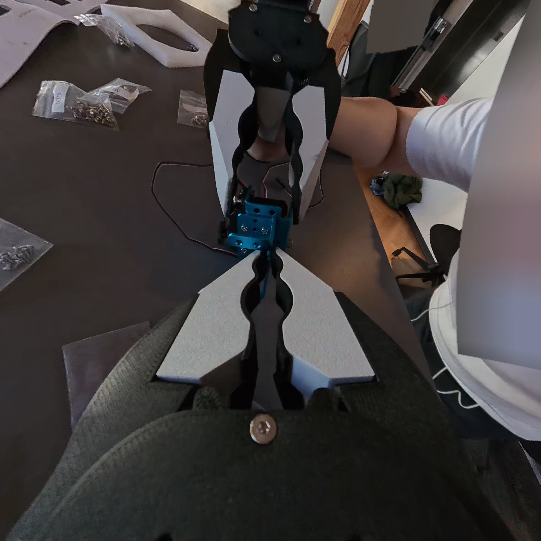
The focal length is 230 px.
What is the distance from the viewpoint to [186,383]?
0.064 metres

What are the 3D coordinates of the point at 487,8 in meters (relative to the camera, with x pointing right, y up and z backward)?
(2.667, 3.209, -2.784)

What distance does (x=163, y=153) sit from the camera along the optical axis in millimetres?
223

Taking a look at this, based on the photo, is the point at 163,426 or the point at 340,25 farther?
the point at 340,25

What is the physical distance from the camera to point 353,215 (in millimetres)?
291

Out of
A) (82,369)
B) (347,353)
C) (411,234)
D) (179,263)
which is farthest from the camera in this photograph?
(411,234)

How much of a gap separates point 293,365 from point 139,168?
8.59 inches

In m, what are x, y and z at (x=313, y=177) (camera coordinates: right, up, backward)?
(0.031, 0.067, -0.164)

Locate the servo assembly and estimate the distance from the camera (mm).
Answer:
(254,222), 149 mm

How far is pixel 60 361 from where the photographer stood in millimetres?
119

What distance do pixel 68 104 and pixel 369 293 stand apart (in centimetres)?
32.5

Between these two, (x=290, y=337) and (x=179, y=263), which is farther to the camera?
(x=179, y=263)

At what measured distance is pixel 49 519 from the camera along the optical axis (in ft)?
0.137

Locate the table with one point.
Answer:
[87, 190]

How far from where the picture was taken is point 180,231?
0.185 m

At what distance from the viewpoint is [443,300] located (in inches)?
15.71

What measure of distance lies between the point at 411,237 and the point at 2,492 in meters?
2.845

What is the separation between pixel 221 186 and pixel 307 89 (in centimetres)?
9.6

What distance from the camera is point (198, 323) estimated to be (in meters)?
0.081
